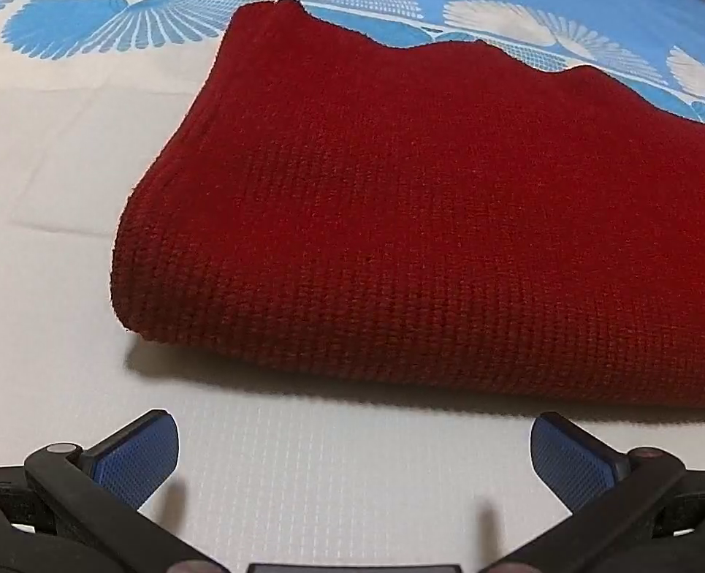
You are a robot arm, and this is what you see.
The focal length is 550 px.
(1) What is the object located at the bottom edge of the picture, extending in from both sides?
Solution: A gripper with two fingers
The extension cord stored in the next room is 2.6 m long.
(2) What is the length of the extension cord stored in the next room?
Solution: The extension cord is 2.6 m long.
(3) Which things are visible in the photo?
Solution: Folded red textile, gripper fingers, white surface, blue-and-white patterned fabric
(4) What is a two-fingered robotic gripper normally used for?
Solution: It is normally used for grasping and holding objects.
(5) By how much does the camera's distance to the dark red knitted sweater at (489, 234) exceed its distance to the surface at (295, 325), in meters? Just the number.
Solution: 0.038
